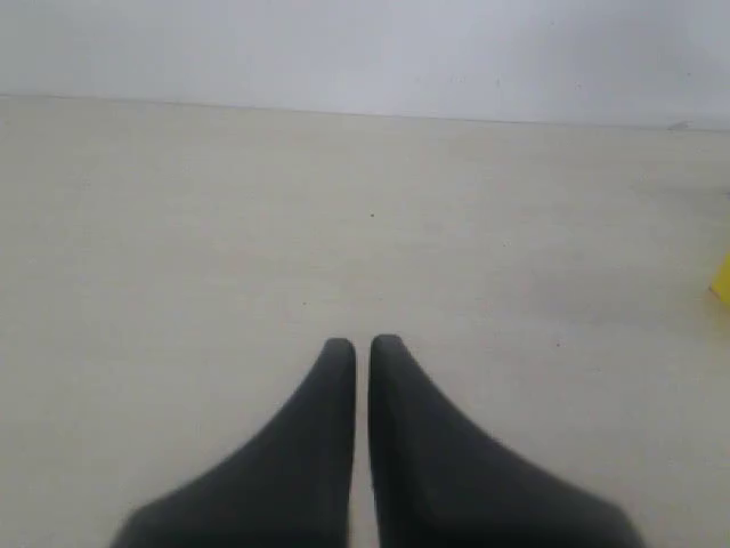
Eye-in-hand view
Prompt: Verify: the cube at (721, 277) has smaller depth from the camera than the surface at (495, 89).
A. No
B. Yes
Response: B.

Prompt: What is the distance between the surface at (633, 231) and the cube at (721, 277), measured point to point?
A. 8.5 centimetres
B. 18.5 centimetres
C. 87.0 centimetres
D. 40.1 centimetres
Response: A.

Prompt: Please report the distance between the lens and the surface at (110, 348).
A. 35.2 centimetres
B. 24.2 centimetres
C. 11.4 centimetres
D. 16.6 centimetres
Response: A.

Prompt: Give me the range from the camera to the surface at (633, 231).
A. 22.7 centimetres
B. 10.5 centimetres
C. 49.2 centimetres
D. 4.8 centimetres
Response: C.

